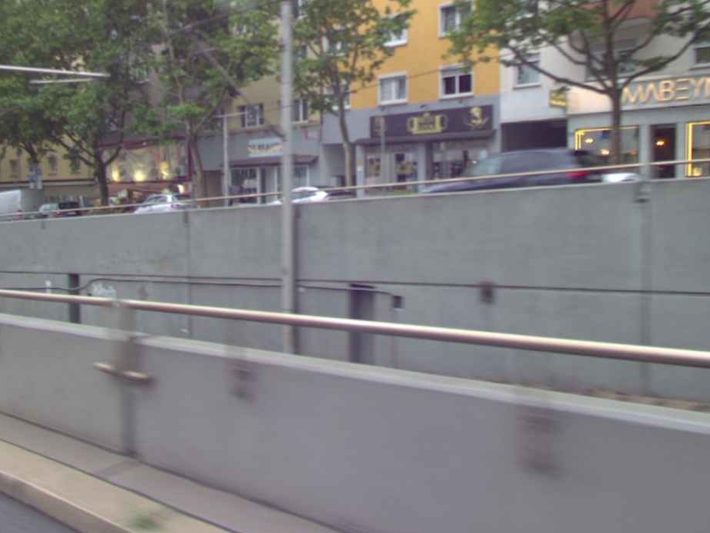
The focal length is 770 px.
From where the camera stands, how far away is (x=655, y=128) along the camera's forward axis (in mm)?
29205

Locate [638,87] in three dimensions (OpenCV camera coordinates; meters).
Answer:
(10.43, -6.45, 28.97)

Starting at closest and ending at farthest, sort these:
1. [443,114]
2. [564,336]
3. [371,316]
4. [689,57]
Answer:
[564,336]
[371,316]
[689,57]
[443,114]

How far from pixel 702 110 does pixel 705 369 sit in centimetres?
1999

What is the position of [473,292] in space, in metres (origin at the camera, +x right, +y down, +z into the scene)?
(1.87, 0.39, 12.45)

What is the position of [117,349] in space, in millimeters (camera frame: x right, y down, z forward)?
(-5914, 2003, 18676)

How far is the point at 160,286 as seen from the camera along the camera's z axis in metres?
17.8

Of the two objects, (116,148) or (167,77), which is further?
(116,148)

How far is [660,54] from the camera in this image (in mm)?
28486

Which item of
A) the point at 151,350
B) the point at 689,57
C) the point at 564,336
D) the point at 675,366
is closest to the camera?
the point at 675,366

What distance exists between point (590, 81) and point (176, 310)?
20.3m

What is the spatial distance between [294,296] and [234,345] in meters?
2.24

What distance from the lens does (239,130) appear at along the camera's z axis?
45.3 meters

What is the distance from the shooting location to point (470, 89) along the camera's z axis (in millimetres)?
33838

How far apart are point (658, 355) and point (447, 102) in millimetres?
25419

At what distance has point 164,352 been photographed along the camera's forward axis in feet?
58.6

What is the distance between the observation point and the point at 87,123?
4044 cm

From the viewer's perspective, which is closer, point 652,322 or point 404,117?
point 652,322

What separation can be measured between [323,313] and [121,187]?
4314 cm

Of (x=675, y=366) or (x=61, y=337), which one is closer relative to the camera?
(x=675, y=366)

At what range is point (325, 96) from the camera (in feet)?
131

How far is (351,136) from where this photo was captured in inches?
1527

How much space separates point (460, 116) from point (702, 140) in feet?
31.8
